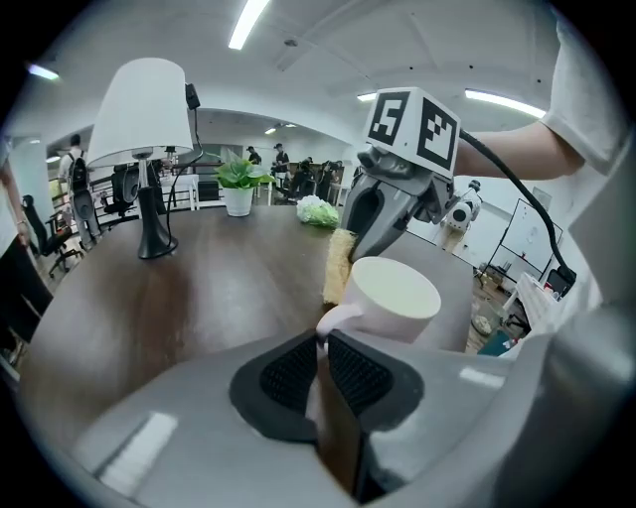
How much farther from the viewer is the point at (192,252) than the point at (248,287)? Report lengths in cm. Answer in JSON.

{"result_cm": 4.3}

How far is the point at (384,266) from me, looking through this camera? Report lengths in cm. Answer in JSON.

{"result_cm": 13.5}

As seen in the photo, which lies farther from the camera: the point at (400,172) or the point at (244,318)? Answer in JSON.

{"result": "point at (244,318)"}

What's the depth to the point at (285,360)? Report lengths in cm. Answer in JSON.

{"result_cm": 6.9}

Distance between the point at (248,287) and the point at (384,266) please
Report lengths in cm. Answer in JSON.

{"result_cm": 18.5}

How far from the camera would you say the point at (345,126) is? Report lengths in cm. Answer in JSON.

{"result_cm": 352.8}

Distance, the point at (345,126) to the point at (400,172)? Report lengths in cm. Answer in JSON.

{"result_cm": 504.9}

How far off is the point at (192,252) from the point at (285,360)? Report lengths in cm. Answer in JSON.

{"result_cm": 30.8}

